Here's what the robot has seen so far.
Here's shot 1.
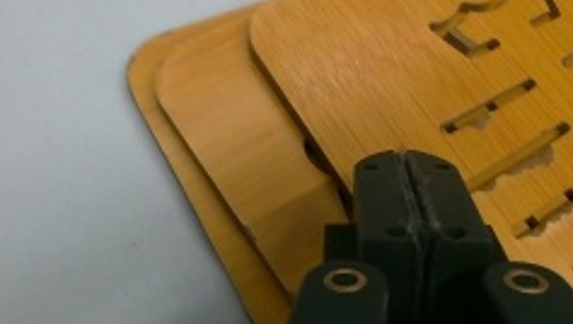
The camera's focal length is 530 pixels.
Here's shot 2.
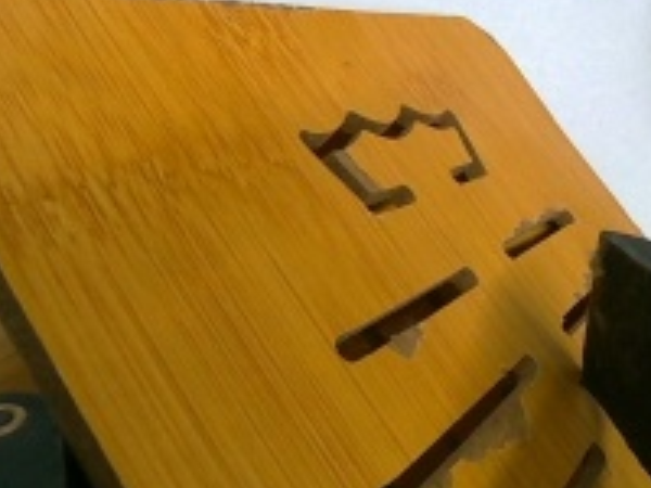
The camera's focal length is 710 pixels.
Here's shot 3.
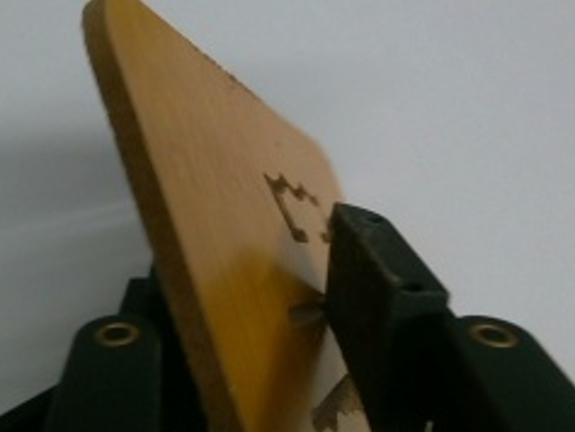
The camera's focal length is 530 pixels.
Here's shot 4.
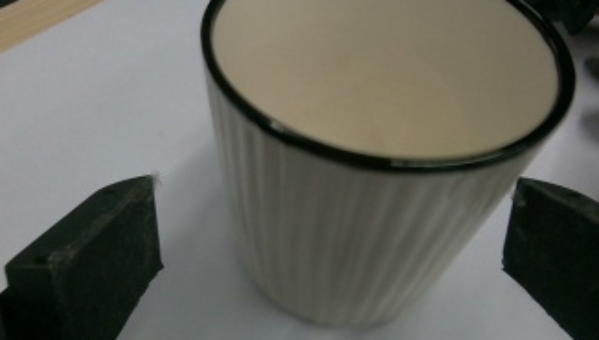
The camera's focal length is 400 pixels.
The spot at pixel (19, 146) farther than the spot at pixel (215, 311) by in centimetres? 4.7 cm
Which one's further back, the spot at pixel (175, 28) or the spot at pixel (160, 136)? the spot at pixel (175, 28)
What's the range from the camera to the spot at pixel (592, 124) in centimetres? 21.9 cm
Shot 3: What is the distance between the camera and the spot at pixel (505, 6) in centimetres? 26.8 cm
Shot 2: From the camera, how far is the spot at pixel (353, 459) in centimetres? 6.5 cm
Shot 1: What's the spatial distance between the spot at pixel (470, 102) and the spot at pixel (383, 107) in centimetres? 2.4 cm
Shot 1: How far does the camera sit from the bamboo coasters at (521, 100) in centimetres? 13.3 cm
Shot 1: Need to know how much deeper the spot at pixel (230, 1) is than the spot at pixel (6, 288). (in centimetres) 3.7 cm
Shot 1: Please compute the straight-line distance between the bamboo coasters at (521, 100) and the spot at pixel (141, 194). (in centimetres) 9.9 cm
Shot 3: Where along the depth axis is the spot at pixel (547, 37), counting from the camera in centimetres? 27.1 cm
